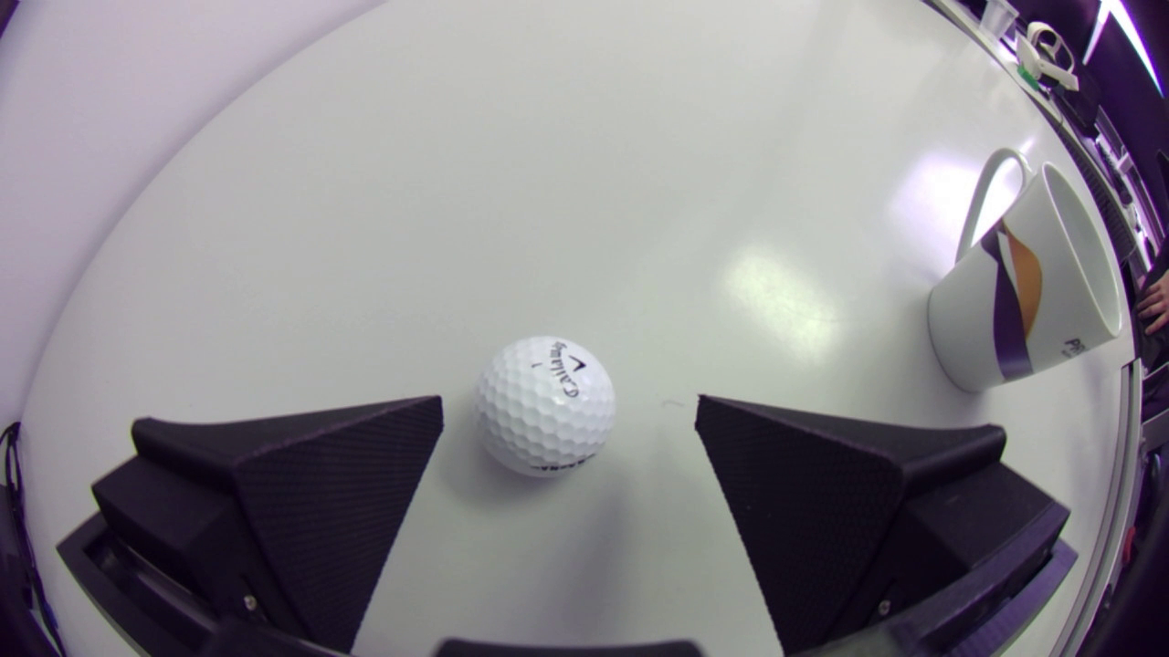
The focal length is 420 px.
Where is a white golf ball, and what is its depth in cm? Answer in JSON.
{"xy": [545, 405], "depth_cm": 10.6}
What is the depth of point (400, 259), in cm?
17.3
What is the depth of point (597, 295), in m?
0.163
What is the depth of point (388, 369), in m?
0.153
